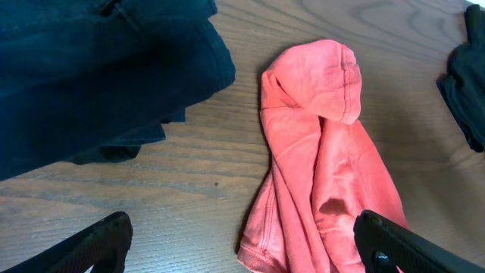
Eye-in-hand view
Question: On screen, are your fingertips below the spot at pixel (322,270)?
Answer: no

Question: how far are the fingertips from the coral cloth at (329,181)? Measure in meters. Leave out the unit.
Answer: 0.200

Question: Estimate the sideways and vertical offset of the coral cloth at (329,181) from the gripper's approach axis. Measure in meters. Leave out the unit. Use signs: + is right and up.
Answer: 0.094, -0.091

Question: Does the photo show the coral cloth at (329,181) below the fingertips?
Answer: no

